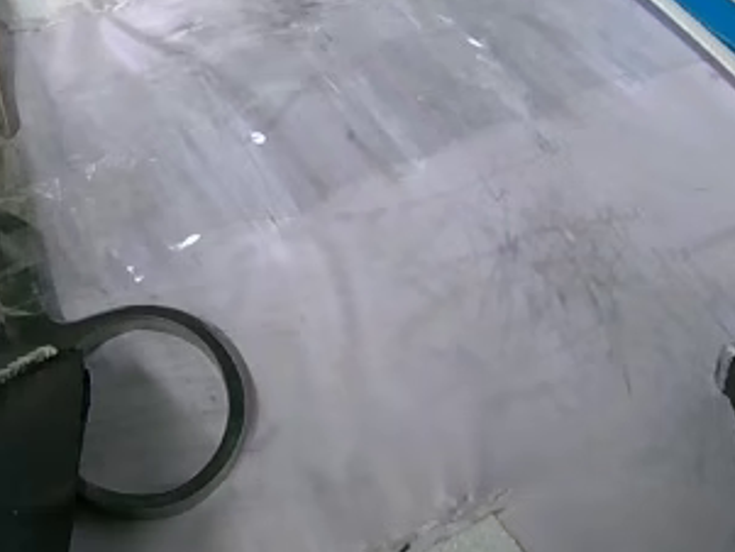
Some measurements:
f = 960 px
the point at (499, 37) or the point at (172, 372) in front: point at (172, 372)
distance from camera to the point at (272, 118) (inches): 5
distance from camera to the point at (638, 414) (inches): 4
the point at (430, 289) depth estimate (inches): 5
d(the point at (272, 118), the point at (514, 531)) (inches): 3
the point at (526, 460) distance from lens (inches): 4
point-to-point distance the point at (499, 37)–the point at (172, 372) (inches): 3
Distance (the point at (526, 460), the point at (430, 289)) (inches): 1
